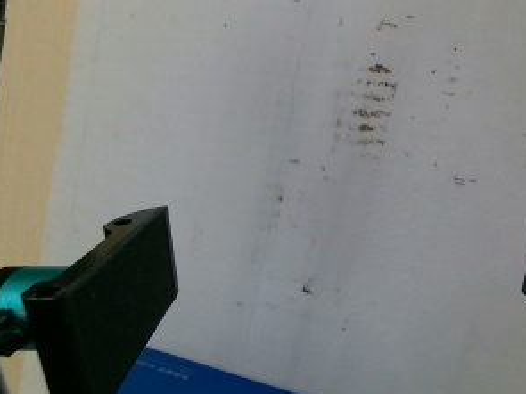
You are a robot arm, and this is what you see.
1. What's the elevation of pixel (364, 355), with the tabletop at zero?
0.0 inches
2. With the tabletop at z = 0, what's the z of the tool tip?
7.5 inches
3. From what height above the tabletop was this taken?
11.9 inches
